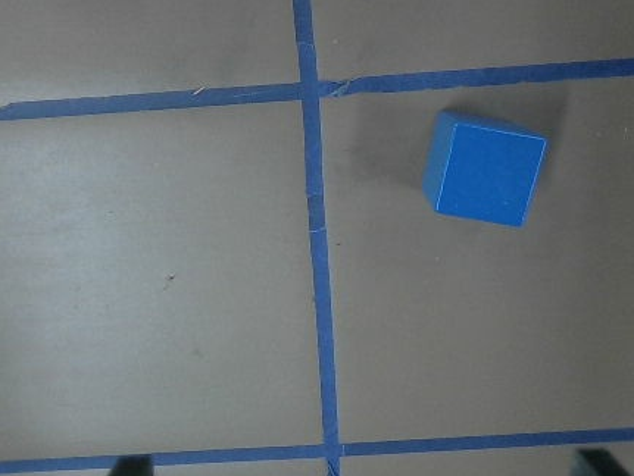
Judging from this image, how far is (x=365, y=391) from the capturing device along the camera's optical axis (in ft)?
1.466

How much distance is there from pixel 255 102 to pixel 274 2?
0.184ft

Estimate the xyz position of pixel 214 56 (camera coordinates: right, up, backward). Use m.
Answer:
(-0.058, 0.103, -0.384)

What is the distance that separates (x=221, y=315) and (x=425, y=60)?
0.197 meters

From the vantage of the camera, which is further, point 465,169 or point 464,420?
point 464,420

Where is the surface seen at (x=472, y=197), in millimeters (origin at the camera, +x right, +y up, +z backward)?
(81, 21, -357)

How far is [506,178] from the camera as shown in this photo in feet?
1.161

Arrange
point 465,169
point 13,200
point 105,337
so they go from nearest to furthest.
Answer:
point 465,169
point 13,200
point 105,337

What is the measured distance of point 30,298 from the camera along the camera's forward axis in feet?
1.404

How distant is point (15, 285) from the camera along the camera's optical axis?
0.425m

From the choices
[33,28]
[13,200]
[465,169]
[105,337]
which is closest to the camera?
[465,169]

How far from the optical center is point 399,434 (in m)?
0.456

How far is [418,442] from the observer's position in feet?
1.503

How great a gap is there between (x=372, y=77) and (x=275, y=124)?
62 millimetres

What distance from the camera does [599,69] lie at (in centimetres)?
38.6

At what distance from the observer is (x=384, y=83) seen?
0.388m

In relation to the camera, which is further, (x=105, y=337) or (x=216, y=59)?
(x=105, y=337)

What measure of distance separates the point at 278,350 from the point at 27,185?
0.603 ft

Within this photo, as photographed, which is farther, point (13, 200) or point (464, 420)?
point (464, 420)

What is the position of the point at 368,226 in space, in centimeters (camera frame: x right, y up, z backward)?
(3.1, 0.7, -41.3)

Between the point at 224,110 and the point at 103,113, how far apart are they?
0.070m

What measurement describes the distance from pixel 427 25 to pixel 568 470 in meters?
0.307

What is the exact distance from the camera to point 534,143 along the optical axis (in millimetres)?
348
